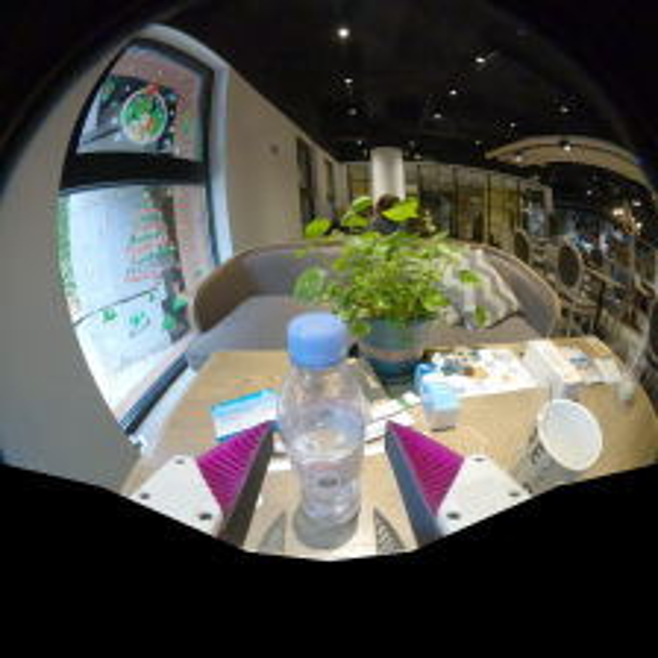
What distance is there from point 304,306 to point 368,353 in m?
0.898

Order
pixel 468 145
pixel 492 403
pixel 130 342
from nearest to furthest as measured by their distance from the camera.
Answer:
pixel 492 403, pixel 130 342, pixel 468 145

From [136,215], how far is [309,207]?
11.654 feet

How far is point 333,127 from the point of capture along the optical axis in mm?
3717

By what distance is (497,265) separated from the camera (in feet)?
4.043

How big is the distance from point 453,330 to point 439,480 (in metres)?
1.103

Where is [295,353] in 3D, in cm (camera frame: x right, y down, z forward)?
(-1.8, 1.3, 12.9)

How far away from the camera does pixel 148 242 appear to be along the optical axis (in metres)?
0.937

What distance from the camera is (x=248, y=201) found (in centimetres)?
176.5

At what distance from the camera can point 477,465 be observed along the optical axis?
84mm

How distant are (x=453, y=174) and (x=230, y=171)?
18.080 feet

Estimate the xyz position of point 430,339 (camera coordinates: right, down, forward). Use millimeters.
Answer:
(411, 48, 1005)

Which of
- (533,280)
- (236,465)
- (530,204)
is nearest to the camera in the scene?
(236,465)

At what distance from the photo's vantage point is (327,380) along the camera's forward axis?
0.130 m

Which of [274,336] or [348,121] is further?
[348,121]

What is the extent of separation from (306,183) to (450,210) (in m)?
3.546

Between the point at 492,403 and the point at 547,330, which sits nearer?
the point at 492,403

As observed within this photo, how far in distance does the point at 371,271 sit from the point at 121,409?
1061 mm

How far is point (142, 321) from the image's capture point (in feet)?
3.057

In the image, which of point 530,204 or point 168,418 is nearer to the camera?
point 168,418

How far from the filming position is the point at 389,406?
14.29 inches

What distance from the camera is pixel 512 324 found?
104.5cm

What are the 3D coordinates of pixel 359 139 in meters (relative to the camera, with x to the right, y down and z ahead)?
(0.560, -3.614, 3.923)
